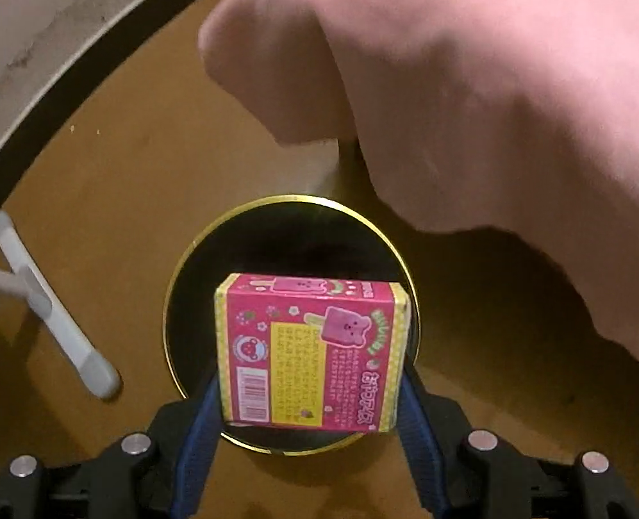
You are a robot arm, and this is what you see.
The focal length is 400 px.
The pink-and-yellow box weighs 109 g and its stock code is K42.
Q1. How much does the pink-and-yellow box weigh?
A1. The pink-and-yellow box weighs 109 g.

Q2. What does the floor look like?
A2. It is a plain, smooth brown surface.

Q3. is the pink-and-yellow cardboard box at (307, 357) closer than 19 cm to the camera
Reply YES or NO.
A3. YES

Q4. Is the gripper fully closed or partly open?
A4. Partly open

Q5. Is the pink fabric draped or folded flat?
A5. Loosely draped

